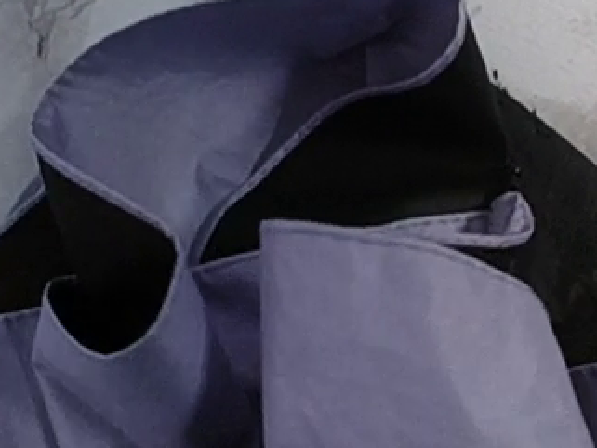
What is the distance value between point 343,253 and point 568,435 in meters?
0.033

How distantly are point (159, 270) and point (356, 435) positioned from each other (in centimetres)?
4.7

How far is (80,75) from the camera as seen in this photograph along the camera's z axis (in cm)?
11.2

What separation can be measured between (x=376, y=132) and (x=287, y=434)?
0.183 feet

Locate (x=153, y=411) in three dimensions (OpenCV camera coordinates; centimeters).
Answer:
(-2.1, 2.7, 8.8)

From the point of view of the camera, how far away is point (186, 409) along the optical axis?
3.42 inches

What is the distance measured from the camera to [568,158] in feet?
0.397

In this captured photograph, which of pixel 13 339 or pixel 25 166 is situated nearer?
pixel 13 339

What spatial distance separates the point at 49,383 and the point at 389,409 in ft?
0.204

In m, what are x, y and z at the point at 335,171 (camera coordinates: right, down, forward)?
(0.006, -0.009, 0.106)

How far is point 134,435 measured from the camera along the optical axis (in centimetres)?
9.0

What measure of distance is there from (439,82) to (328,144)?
0.021 meters

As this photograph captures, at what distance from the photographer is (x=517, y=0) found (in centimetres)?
14.6

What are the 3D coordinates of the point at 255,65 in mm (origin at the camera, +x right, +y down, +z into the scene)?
(-9, -31, 120)

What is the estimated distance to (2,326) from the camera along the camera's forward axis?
104mm

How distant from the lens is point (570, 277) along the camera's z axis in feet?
0.348

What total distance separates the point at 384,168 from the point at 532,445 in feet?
0.192

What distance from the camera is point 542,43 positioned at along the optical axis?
14.2cm

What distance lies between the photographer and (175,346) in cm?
8.7
